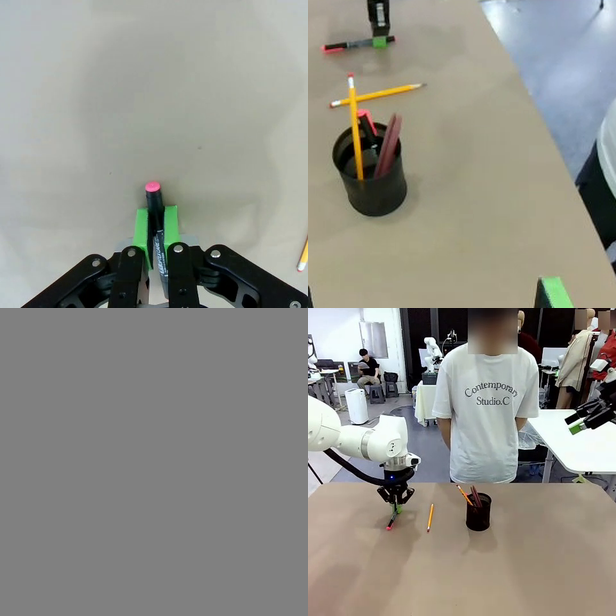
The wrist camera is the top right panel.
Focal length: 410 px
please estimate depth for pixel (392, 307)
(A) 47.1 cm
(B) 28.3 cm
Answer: (A)
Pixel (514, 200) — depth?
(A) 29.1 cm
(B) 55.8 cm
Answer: (B)
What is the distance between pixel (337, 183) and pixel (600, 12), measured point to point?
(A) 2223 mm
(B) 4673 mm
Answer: (A)
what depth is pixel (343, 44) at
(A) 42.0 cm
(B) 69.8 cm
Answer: (B)
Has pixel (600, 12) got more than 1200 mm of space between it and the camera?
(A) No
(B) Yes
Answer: (B)
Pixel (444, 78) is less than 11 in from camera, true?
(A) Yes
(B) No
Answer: (B)
